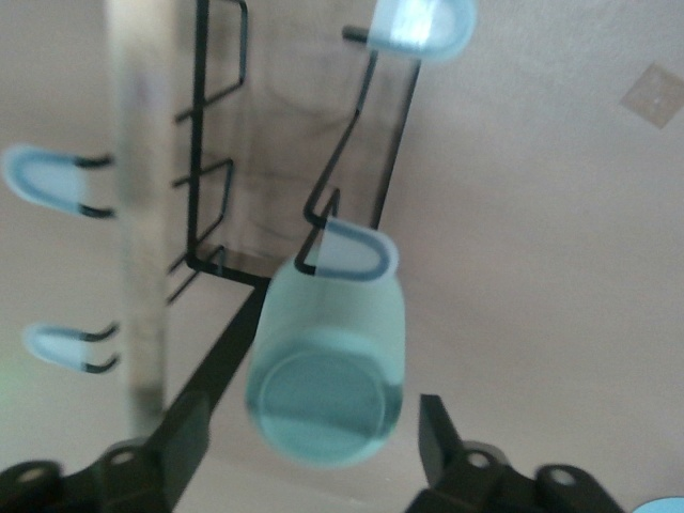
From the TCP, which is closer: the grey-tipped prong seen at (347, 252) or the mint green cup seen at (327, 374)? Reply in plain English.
The fingertips lie closer to one of the grey-tipped prong seen at (347, 252) and the mint green cup seen at (327, 374): the mint green cup.
